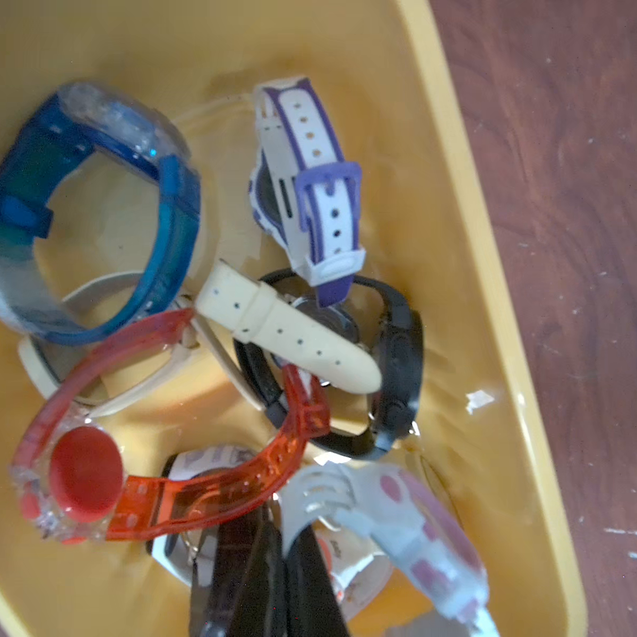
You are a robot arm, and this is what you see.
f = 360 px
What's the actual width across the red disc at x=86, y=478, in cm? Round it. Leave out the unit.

2

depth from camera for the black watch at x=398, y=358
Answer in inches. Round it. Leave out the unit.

5

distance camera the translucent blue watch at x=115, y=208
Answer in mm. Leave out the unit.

142

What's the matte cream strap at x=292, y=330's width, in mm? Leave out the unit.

14

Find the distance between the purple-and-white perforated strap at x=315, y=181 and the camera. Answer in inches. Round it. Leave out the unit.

4

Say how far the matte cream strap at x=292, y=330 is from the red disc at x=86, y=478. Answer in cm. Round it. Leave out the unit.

8

